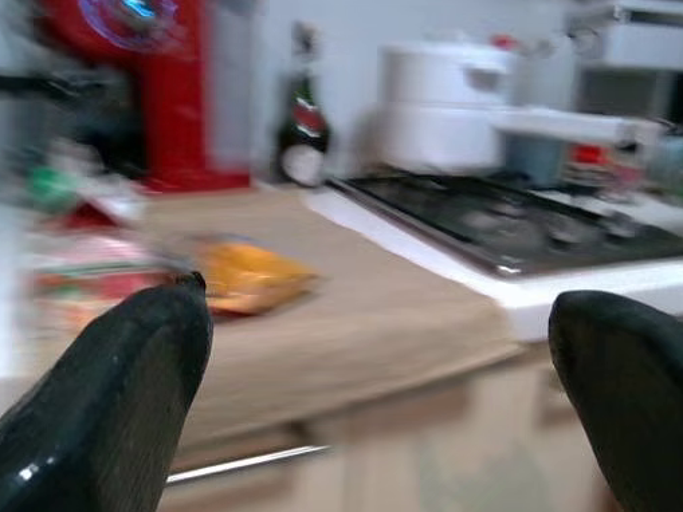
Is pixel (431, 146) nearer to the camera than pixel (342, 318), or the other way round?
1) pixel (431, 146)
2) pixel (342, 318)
2)
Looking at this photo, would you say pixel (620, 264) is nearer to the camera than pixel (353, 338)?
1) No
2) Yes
1)
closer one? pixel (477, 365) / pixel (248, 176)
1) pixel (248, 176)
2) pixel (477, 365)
2)
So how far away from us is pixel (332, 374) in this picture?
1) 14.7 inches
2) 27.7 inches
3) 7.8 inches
1)
